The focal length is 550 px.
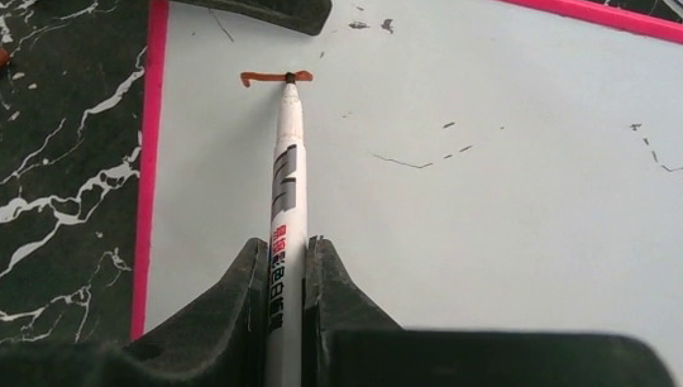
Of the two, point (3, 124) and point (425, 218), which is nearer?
point (425, 218)

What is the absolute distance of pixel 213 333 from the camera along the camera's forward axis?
0.08 meters

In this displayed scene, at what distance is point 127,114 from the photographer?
0.38 meters

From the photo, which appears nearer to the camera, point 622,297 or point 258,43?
point 258,43

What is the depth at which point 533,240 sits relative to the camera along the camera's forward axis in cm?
25.4

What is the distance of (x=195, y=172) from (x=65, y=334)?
20.0cm

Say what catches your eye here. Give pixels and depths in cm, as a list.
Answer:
- whiteboard [540,194]: 23.7 cm
- marker [289,162]: 15.8 cm

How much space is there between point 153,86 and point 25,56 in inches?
9.18

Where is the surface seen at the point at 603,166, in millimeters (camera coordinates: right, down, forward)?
(108, -11, 230)

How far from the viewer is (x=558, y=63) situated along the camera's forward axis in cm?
20.2

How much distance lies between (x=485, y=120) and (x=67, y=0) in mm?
316

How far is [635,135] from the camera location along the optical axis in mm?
223

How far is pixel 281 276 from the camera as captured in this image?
12.8 cm

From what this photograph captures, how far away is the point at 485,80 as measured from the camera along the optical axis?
0.20m

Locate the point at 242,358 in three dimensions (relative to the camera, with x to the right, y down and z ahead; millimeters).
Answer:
(-15, 25, 82)

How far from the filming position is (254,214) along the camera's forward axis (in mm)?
231

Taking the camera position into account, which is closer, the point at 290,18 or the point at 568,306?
the point at 290,18

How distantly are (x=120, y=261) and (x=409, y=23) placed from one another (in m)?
0.26
